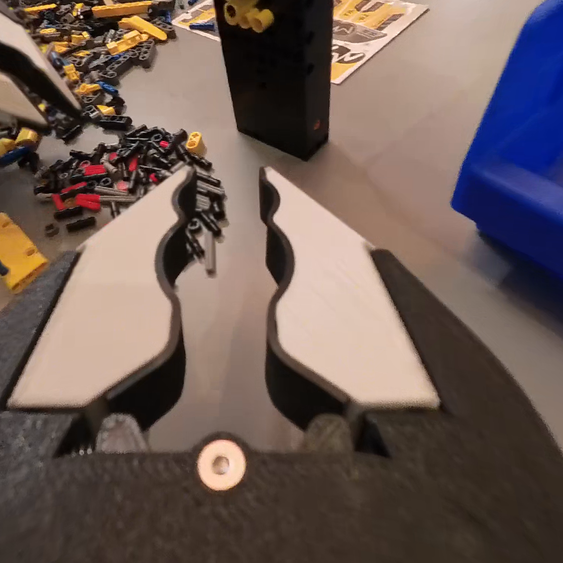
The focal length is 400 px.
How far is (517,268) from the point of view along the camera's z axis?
0.20m

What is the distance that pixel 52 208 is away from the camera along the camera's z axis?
22.8 centimetres

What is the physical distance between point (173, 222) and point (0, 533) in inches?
2.70

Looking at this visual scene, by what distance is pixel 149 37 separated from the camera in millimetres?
313

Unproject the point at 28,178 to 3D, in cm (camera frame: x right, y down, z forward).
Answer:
(-17.1, -7.0, 24.3)

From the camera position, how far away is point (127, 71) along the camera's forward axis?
29.8 centimetres

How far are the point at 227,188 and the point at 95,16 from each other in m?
0.27

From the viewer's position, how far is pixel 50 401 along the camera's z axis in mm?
64

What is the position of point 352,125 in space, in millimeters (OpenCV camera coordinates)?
(44, -102, 249)

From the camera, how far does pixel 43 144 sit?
0.26m

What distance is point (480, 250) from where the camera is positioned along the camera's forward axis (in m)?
0.20

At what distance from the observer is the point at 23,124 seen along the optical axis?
6.31 inches

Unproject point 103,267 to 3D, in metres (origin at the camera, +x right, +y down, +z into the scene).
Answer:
(-0.040, -0.004, 0.087)

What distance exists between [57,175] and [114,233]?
0.18 meters

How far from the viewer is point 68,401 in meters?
0.06
